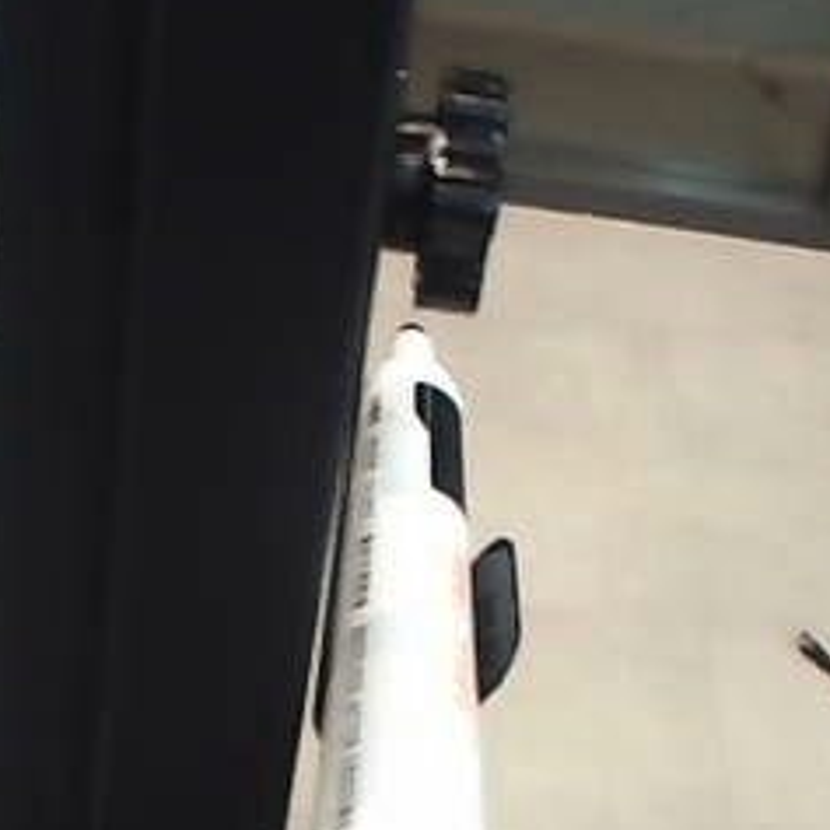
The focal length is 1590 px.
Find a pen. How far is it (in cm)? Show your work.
Pixel: (400, 786)
Endpoints: (318, 753), (483, 763)
Size in the image = √((483 − 318)² + (763 − 753)²) = 165 px
True size ≈ 1.5 cm
Distance = focal length × true size / size in the image = 1590 × 1.5 / 165 = 14.5 cm
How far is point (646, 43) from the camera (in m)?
2.133
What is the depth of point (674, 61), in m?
2.145
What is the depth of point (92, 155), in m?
0.135
